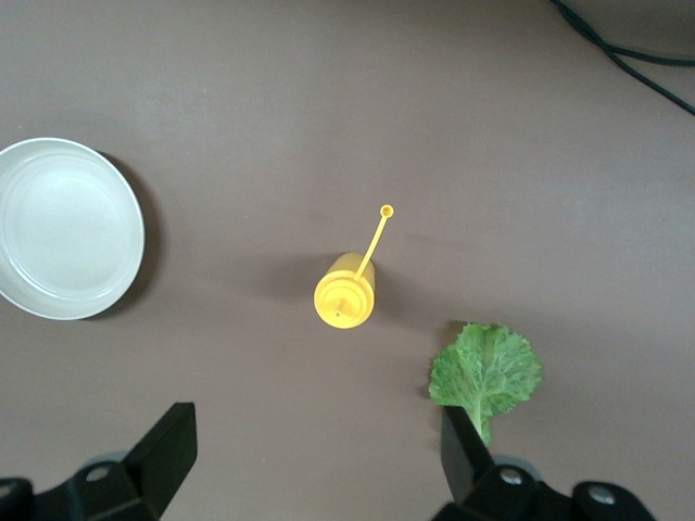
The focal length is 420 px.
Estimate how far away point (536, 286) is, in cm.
46.1
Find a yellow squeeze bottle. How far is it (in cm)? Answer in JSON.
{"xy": [343, 295], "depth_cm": 31.7}
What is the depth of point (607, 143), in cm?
43.7
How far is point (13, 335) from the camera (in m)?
0.50
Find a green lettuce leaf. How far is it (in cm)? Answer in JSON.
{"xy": [489, 371], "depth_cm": 45.7}
